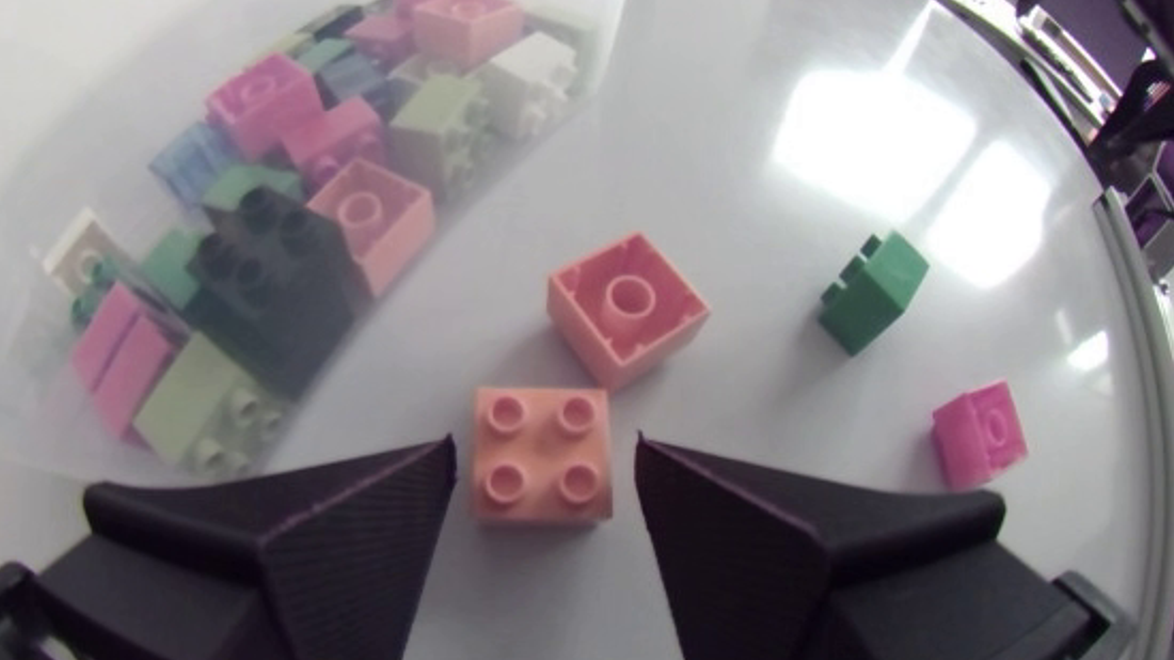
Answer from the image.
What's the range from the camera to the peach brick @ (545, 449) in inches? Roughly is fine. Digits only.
4
